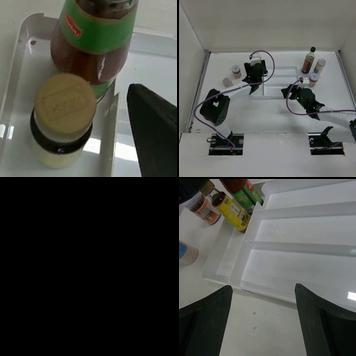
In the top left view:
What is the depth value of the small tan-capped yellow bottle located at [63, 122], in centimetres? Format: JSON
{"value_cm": 14.2}

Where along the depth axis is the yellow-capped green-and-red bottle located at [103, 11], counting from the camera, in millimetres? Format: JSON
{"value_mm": 146}

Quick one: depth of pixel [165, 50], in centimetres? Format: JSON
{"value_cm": 31.0}

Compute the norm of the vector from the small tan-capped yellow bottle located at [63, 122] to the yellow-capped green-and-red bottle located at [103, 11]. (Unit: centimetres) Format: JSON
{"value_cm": 5.3}

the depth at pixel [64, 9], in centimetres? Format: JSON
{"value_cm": 17.1}

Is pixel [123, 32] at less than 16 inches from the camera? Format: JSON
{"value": true}

